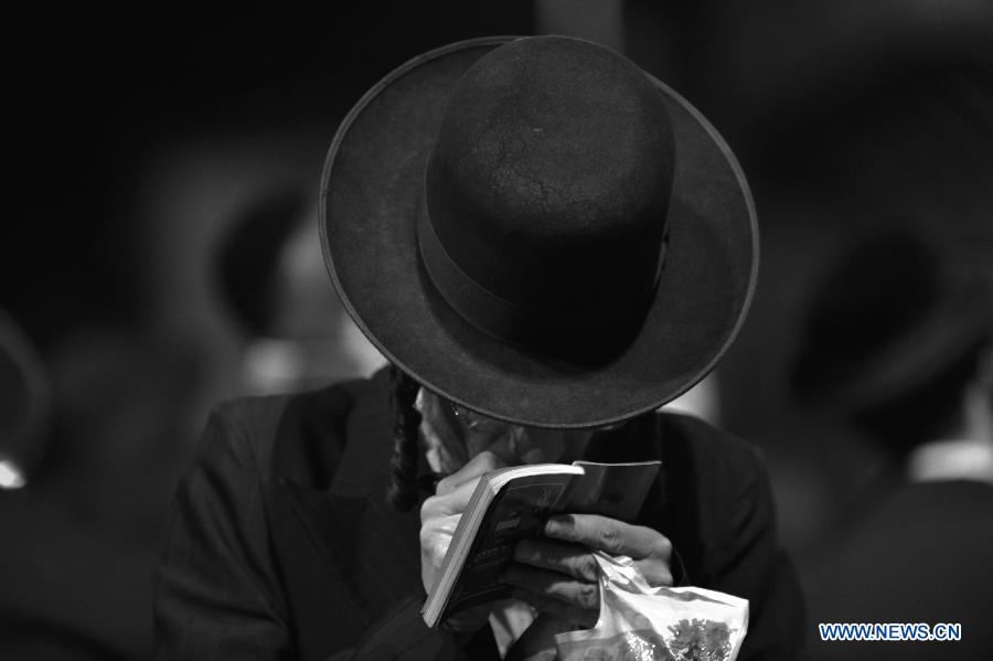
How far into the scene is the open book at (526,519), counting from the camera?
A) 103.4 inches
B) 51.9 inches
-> B) 51.9 inches
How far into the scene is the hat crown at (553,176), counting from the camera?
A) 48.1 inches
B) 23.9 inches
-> A) 48.1 inches
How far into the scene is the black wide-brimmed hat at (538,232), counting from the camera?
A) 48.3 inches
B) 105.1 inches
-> A) 48.3 inches
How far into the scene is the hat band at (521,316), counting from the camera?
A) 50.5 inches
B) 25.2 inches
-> A) 50.5 inches
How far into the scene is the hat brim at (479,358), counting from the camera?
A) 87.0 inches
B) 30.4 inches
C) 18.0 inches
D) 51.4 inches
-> D) 51.4 inches
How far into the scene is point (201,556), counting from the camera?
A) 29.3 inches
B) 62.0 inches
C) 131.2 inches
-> B) 62.0 inches
